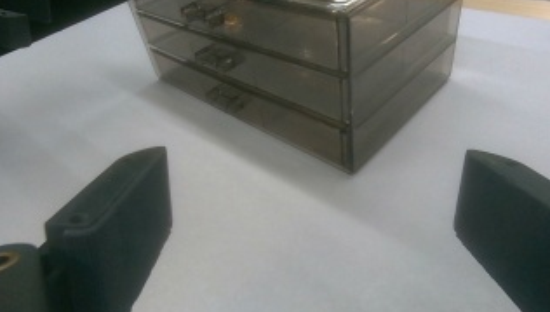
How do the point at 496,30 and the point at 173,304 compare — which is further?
the point at 496,30

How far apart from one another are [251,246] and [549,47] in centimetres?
29.3

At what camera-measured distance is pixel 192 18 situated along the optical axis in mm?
268

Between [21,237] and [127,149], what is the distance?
9.2 cm

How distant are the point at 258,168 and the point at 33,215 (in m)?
0.156

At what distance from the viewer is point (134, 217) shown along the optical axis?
0.079m

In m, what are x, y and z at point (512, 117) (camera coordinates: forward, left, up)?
(0.252, -0.161, 0.026)

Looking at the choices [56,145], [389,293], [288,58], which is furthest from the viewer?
[56,145]

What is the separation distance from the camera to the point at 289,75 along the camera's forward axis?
0.226m

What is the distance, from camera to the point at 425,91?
268 mm

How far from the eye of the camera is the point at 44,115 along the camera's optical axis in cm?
35.7

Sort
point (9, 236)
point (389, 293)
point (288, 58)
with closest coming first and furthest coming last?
point (389, 293), point (288, 58), point (9, 236)

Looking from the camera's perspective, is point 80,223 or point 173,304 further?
point 173,304

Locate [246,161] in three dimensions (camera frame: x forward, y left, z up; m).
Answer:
(0.263, 0.020, -0.004)

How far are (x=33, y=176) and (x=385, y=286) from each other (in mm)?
264

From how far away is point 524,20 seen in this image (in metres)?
0.347

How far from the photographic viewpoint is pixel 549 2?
0.409m

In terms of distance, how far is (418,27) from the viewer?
22.4 cm

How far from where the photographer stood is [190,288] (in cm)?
19.8

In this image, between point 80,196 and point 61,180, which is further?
point 61,180

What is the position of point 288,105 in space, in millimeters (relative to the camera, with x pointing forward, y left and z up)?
(245, -9, 33)

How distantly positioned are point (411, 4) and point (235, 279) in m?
0.178

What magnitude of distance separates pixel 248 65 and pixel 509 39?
0.240 m
